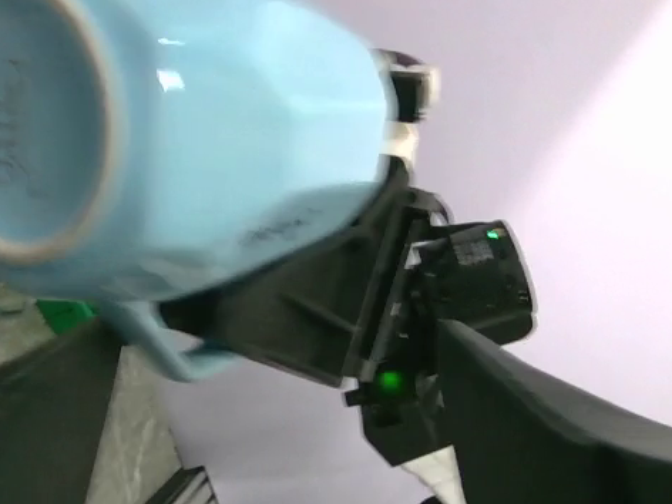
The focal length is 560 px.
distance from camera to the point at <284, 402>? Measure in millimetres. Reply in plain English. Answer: In this image, the depth of the point at <284, 402> is roughly 844 mm.
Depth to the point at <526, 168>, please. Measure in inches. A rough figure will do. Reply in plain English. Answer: Relative to the camera, the point at <526, 168> sits at a depth of 32 in.
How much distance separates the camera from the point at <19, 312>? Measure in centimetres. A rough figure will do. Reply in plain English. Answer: Measured from the camera, the point at <19, 312> is 60 cm away.
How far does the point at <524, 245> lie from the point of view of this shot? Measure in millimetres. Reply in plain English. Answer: The point at <524, 245> lies at roughly 815 mm from the camera.
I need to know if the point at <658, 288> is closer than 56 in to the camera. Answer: Yes.
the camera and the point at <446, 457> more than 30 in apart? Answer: No.
